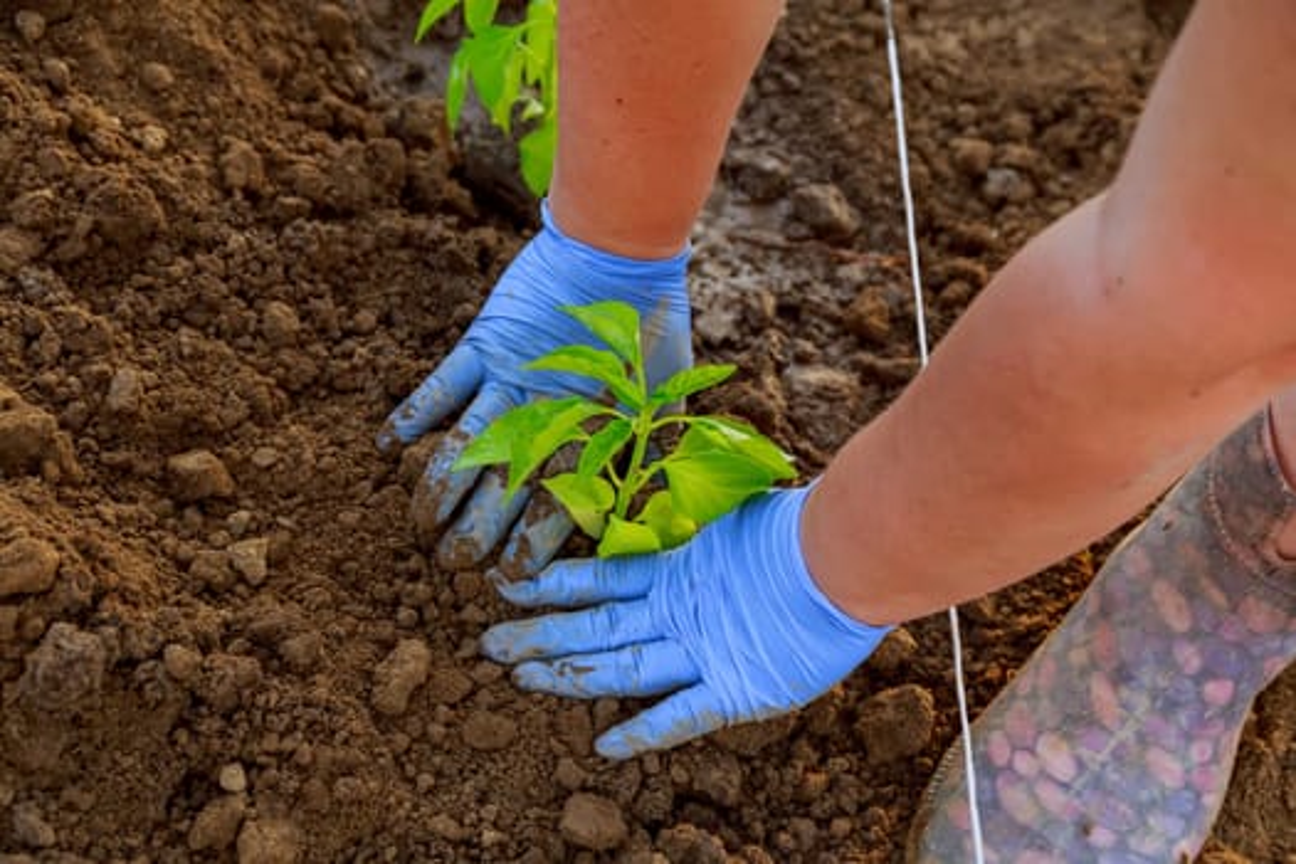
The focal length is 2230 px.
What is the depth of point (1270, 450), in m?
1.135
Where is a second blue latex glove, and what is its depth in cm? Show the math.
Location: (689, 628)
Edge pixels: (487, 652), (887, 628)
Span in the image = sqrt((887 - 487)^2 + (652 - 628)^2) = 401 px
Real span ≈ 19.5 cm
Distance = focal length * real span / span in the image = 2230 * 19.5 / 401 = 108.4 cm
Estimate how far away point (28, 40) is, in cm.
120.2
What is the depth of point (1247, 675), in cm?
114.2
